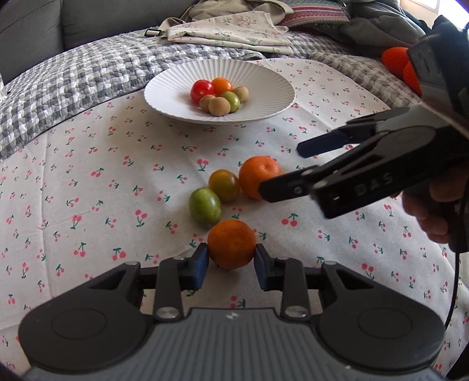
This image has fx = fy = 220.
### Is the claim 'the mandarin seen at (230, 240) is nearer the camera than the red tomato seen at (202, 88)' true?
Yes.

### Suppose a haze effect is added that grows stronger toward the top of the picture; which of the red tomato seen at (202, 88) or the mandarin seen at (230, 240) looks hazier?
The red tomato.

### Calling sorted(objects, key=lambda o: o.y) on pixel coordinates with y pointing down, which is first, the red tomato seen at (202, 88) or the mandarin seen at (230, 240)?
The red tomato.

